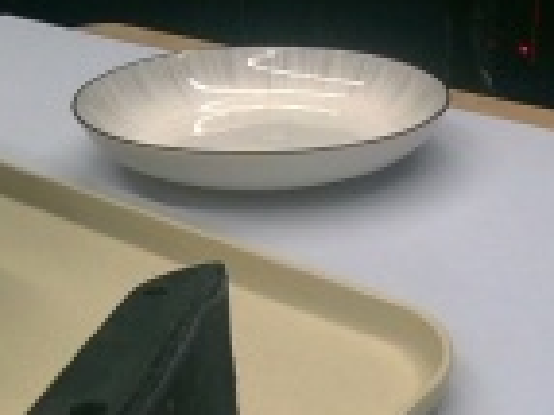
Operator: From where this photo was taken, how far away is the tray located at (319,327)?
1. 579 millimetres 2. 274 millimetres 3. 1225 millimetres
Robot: 2.
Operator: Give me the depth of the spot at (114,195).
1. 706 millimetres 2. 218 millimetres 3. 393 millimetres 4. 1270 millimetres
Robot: 3.
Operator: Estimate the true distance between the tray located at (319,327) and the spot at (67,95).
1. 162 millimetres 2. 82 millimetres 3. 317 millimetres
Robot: 3.
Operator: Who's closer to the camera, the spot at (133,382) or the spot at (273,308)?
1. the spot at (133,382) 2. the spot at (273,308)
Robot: 1.
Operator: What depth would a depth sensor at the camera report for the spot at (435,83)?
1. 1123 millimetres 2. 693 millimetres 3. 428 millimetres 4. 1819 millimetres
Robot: 3.
